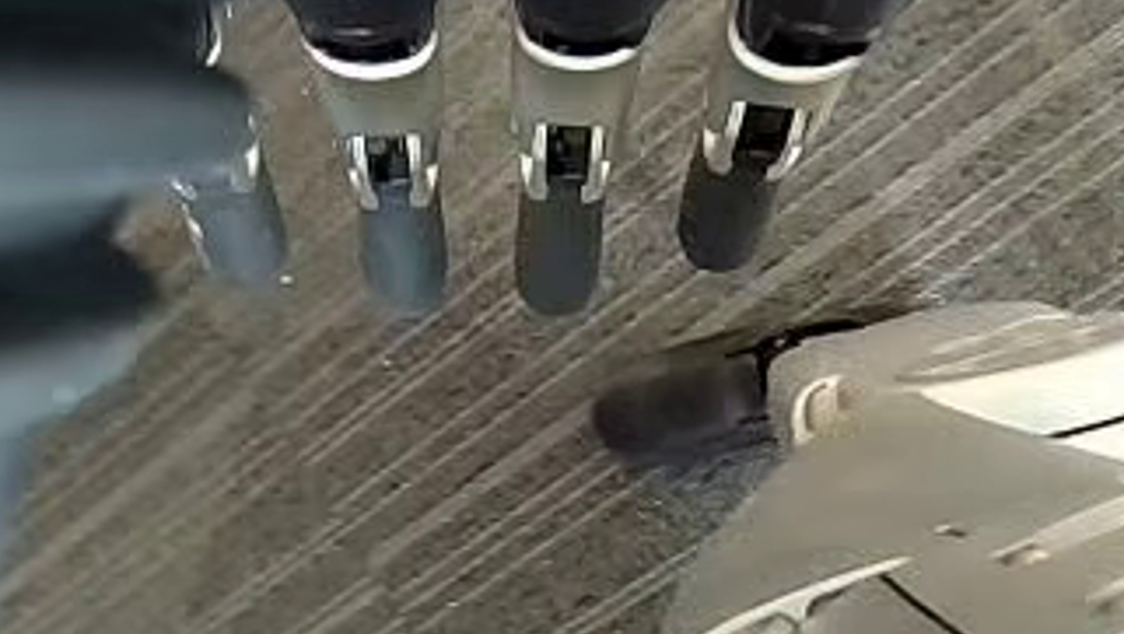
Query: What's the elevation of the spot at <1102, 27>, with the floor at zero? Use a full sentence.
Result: The spot at <1102, 27> is 0mm above the floor.
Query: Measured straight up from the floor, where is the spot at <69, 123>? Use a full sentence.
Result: Measured up from the floor, the spot at <69, 123> is at 578mm.
